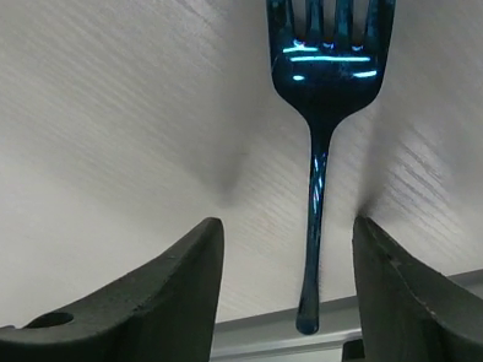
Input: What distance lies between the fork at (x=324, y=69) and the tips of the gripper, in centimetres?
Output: 6.4
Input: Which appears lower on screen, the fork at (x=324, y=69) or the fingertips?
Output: the fingertips
